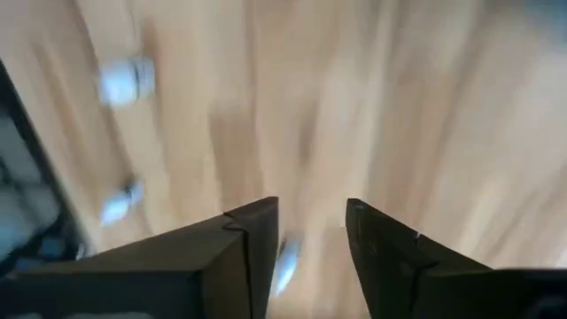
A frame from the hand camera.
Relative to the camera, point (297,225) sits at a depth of 0.280 m.
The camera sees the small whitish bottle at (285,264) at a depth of 0.315 m.
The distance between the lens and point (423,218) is 0.251 m.
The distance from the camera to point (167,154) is 0.259 m.
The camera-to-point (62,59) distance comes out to 0.225 m.
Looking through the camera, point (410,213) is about 0.250 m away.
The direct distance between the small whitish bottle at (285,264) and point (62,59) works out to 0.278 m.
